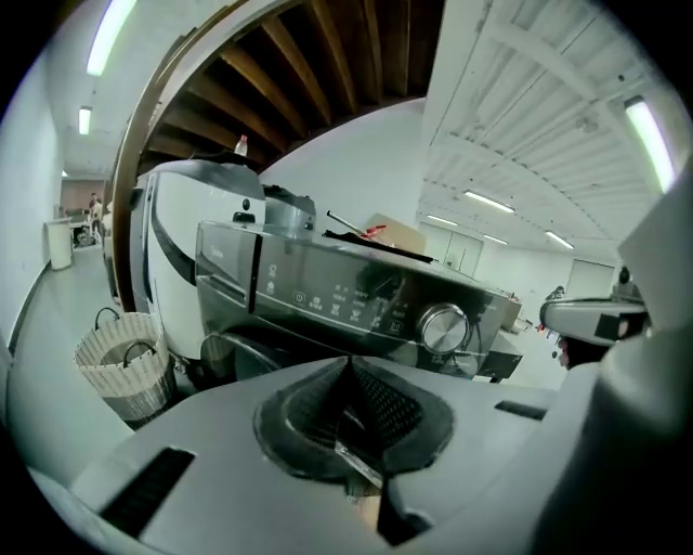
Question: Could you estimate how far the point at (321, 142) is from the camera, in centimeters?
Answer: Maybe 140.3 centimeters.

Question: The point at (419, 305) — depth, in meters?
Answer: Looks like 0.196 meters.

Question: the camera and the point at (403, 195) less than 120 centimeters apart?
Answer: No

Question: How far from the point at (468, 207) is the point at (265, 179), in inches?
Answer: Roughly 197.2 inches.

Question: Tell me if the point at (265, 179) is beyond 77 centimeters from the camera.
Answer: Yes

